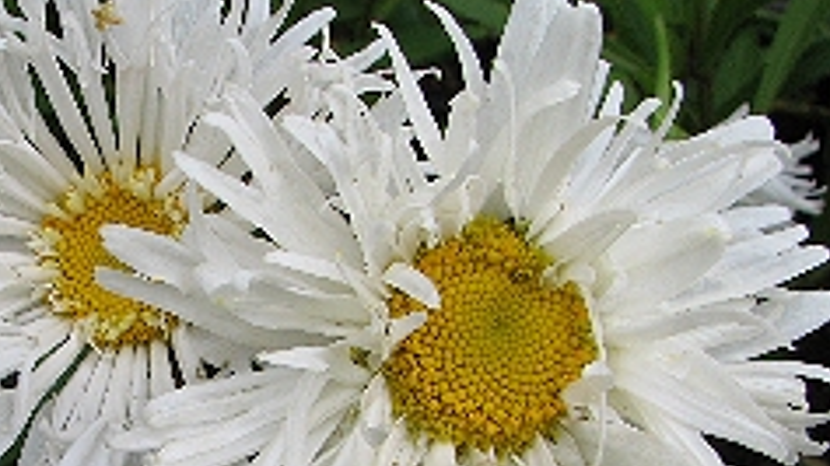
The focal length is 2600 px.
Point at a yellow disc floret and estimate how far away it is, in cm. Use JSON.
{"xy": [488, 345], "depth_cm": 30.4}
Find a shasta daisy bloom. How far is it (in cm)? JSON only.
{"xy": [481, 369], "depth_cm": 30.5}
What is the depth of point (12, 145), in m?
0.326
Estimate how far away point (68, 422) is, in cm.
32.4
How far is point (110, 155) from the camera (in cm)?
33.8
